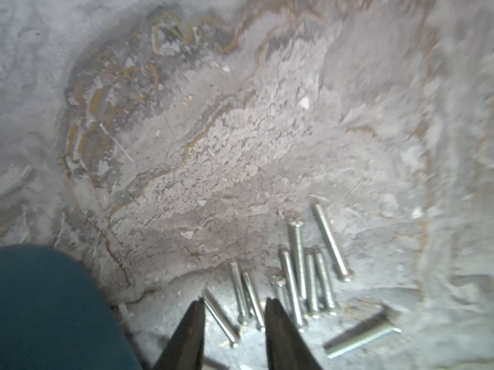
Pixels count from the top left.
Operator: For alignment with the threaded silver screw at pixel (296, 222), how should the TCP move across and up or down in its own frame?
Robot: You'd move 33 mm to the right and 23 mm up.
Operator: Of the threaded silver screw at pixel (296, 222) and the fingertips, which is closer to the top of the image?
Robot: The threaded silver screw at pixel (296, 222) is nearer the top of the image than the fingertips.
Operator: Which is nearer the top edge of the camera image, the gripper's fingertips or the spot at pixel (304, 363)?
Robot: The gripper's fingertips are closer to the top edge than the spot at pixel (304, 363).
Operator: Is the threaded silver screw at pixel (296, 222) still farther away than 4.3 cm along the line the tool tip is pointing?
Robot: no
